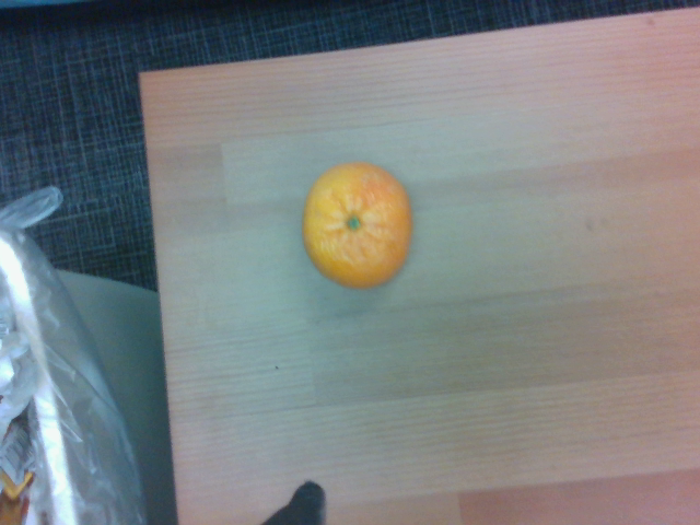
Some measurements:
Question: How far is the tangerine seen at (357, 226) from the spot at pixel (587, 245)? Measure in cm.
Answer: 11 cm.

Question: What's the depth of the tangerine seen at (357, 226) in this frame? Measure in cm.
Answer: 27 cm.

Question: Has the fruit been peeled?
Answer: No, its skin is still on.

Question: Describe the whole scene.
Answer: An orange citrus fruit with a small green spot on top rests on a pale wooden board or tabletop. Dark bluish-grey woven-looking material lies beyond the wood at the top and left, and a clear plastic bag with things in it is at the lower left. A dark tip, probably part of the gripper, pokes in at the bottom edge.

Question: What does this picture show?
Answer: A small orange citrus fruit sits on a light wooden surface, with a clear plastic bag at the left edge.

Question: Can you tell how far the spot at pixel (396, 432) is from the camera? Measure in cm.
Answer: 30 cm.

